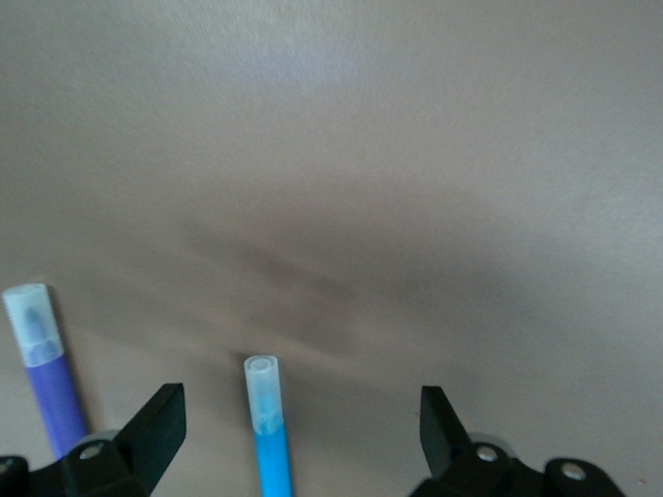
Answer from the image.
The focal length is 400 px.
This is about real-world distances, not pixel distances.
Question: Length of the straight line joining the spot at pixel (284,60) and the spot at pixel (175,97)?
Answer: 46mm

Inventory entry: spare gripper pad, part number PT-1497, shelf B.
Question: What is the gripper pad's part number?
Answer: The gripper pad's part number is PT-1497.

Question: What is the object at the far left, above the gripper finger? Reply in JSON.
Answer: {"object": "purple-blue marker with a translucent cap"}

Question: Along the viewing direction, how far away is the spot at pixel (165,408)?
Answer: 131mm

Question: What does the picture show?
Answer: Two capped markers lie on a plain greyish surface, with the black fingers of a gripper at the bottom edge.

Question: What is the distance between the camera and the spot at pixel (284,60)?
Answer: 154mm

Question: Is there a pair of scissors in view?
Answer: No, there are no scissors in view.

